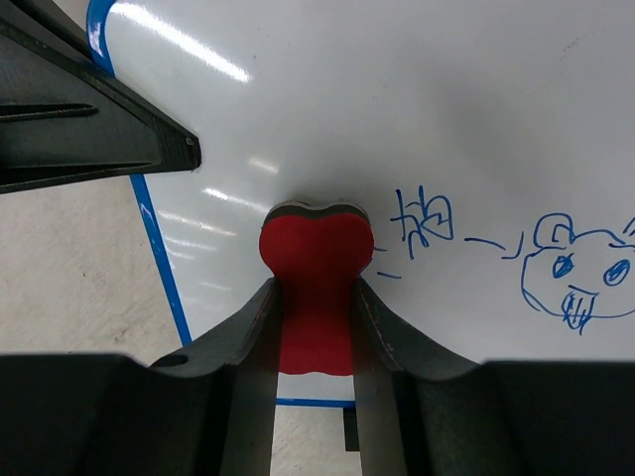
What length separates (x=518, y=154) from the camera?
140 millimetres

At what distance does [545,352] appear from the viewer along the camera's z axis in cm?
19.0

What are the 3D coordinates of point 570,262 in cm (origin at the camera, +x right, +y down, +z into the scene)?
(10.7, 0.8, 16.4)

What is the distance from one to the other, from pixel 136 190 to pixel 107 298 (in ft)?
0.469

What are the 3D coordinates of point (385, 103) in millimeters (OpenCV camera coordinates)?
(23, -48, 132)

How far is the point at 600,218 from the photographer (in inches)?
6.02

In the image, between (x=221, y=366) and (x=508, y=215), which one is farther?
(x=508, y=215)

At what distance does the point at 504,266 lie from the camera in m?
0.165

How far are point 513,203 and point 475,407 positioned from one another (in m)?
0.133

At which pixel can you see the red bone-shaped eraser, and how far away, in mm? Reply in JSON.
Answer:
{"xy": [316, 288], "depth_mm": 137}

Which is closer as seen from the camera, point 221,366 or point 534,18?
point 221,366

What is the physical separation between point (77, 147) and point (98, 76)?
1.04 inches

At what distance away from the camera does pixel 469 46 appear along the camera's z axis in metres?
0.121

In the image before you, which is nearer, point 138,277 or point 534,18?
point 534,18

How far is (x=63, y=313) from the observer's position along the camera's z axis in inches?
10.46

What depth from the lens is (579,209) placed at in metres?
0.151

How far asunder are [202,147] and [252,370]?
3.77 inches

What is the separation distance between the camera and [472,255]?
0.535ft
